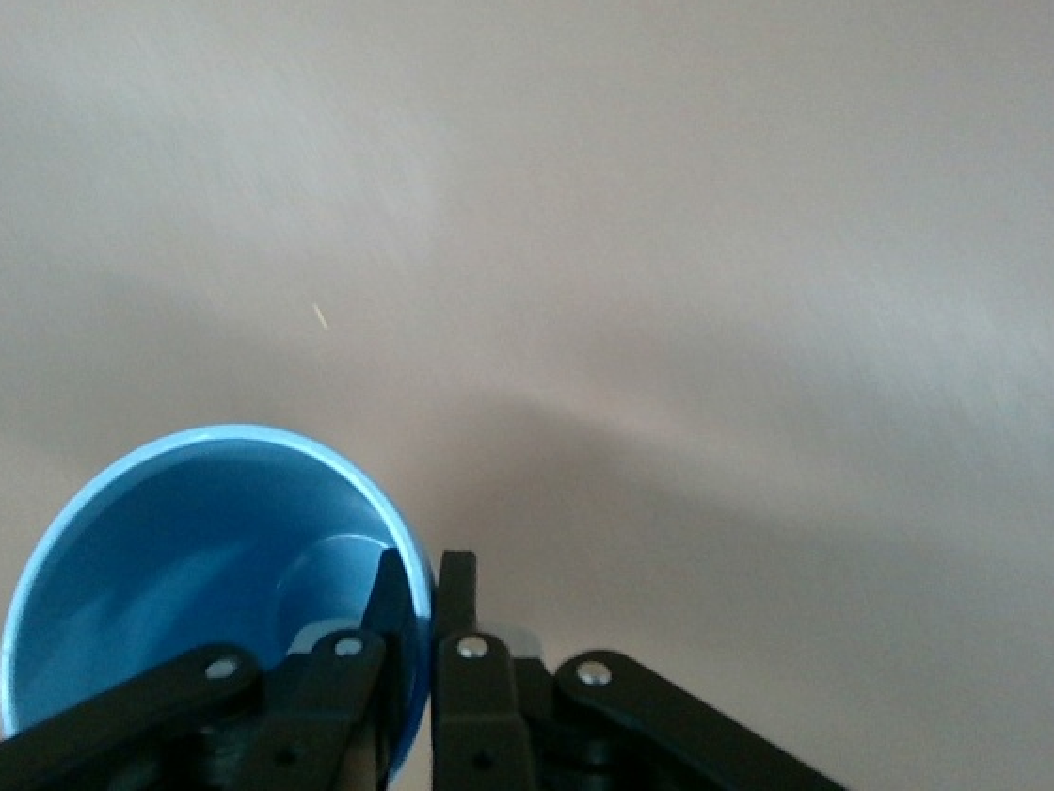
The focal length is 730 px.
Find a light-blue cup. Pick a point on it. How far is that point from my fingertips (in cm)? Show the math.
Where the fingertips would meet: at (428, 623), depth ≈ 16.4 cm
Light-blue cup: at (206, 613), depth ≈ 18.2 cm
Ahead = object depth - fingertip depth = 18.2 - 16.4 = 1.8 cm
Right of the fingertips ≈ -5.7 cm
Down from the fingertips ≈ 0.4 cm
Total distance = √(ahead² + right² + down²) = √(1.8² + (-5.7)² + 0.4²) = 6.0 cm
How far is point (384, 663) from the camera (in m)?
0.119
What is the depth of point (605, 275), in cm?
28.3
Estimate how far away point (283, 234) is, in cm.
29.2
